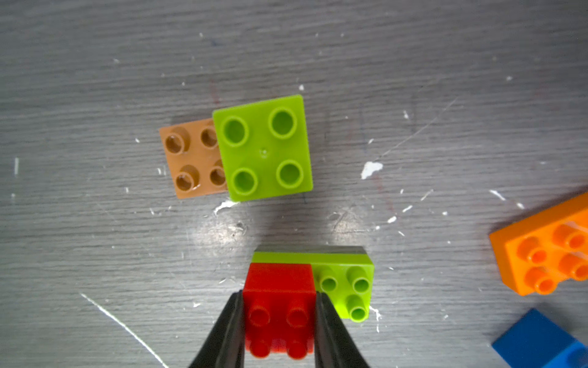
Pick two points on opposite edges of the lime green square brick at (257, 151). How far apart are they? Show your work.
True span ≈ 2.9 cm
Opposite edges: (221, 158), (308, 142)
Span in pixels = √((308 − 221)² + (158 − 142)²) = 88 px
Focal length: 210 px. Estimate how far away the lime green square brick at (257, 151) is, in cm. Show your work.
Depth = focal length × true span ÷ span in pixels = 210 × 2.9 ÷ 88 = 6.9 cm
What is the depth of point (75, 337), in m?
0.132
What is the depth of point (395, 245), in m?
0.108
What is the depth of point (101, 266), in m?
0.118
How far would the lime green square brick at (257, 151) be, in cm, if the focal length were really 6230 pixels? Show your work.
Depth = focal length × true span ÷ span in pixels = 6230 × 2.9 ÷ 88 = 205.3 cm
